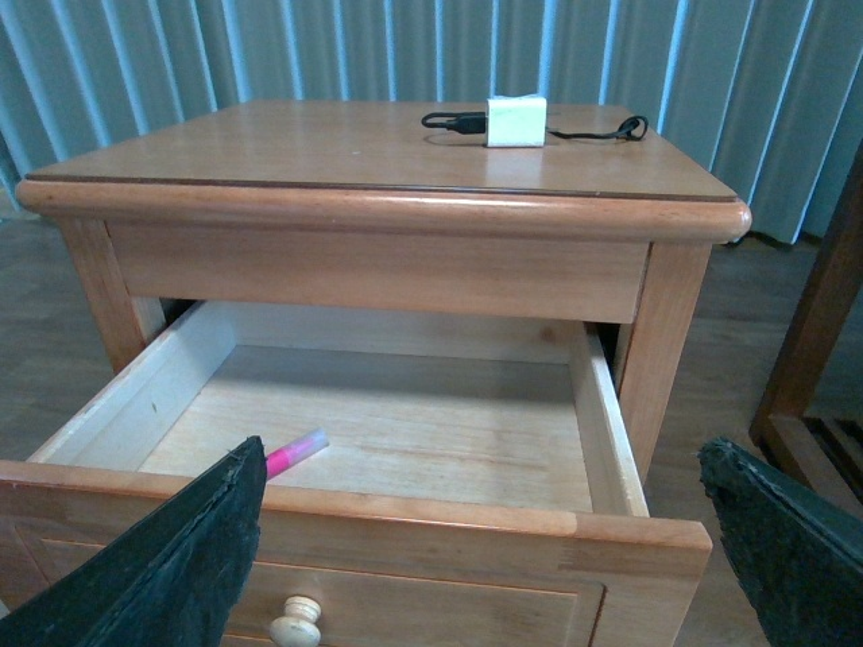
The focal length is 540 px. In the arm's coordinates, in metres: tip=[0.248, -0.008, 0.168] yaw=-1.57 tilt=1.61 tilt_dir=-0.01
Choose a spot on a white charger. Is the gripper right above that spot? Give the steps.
White charger: at (515, 120)
Going straight down, the gripper lands: below the picture
Gap right in the picture: about 0.061 m
Gap up in the picture: about 0.388 m
Picture right, in the arm's axes = (cos(yaw), sin(yaw)) = (cos(-1.57), sin(-1.57)) = (0.001, -1.000)
Picture up, in the arm's axes = (-sin(yaw), cos(yaw)) = (1.000, 0.001)
Move = gap right * picture right + gap up * picture up = 0.061 * (0.001, -1.000) + 0.388 * (1.000, 0.001) = (0.388, -0.061) m
Target = tip + move = (0.248, -0.008) + (0.388, -0.061) = (0.636, -0.069) m
Length of the move = sqrt(0.388^2 + (-0.061)^2) = 0.393 m
Lined up (within 0.02 m)? 0.393 >= 0.02, so no
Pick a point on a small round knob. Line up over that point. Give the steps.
Small round knob: at (297, 622)
Going straight down, the gripper lands: below the picture
Gap right in the picture: about -0.078 m
Gap up in the picture: about 0.088 m
Picture right, in the arm's axes = (cos(yaw), sin(yaw)) = (cos(-1.57), sin(-1.57)) = (0.001, -1.000)
Picture up, in the arm's axes = (-sin(yaw), cos(yaw)) = (1.000, 0.001)
Move = gap right * picture right + gap up * picture up = -0.078 * (0.001, -1.000) + 0.088 * (1.000, 0.001) = (0.088, 0.078) m
Target = tip + move = (0.248, -0.008) + (0.088, 0.078) = (0.336, 0.070) m
Length of the move = sqrt(0.088^2 + 0.078^2) = 0.118 m
Lined up already (within 0.02 m)? 0.118 >= 0.02, so no
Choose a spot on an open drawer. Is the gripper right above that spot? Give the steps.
Open drawer: at (403, 520)
Going straight down, the gripper lands: below the picture
Gap right in the picture: about -0.022 m
Gap up in the picture: about 0.092 m
Picture right, in the arm's axes = (cos(yaw), sin(yaw)) = (cos(-1.57), sin(-1.57)) = (0.001, -1.000)
Picture up, in the arm's axes = (-sin(yaw), cos(yaw)) = (1.000, 0.001)
Move = gap right * picture right + gap up * picture up = -0.022 * (0.001, -1.000) + 0.092 * (1.000, 0.001) = (0.092, 0.022) m
Target = tip + move = (0.248, -0.008) + (0.092, 0.022) = (0.340, 0.014) m
Length of the move = sqrt(0.092^2 + 0.022^2) = 0.095 m
Lined up (within 0.02 m)? 0.095 >= 0.02, so no
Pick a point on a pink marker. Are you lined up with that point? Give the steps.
Pink marker: at (294, 456)
Going straight down, the gripper lands: below the picture
Gap right in the picture: about -0.116 m
Gap up in the picture: about 0.239 m
Picture right, in the arm's axes = (cos(yaw), sin(yaw)) = (cos(-1.57), sin(-1.57)) = (0.001, -1.000)
Picture up, in the arm's axes = (-sin(yaw), cos(yaw)) = (1.000, 0.001)
Move = gap right * picture right + gap up * picture up = -0.116 * (0.001, -1.000) + 0.239 * (1.000, 0.001) = (0.239, 0.116) m
Target = tip + move = (0.248, -0.008) + (0.239, 0.116) = (0.487, 0.108) m
Length of the move = sqrt(0.239^2 + 0.116^2) = 0.266 m
Lined up (within 0.02 m)? 0.266 >= 0.02, so no
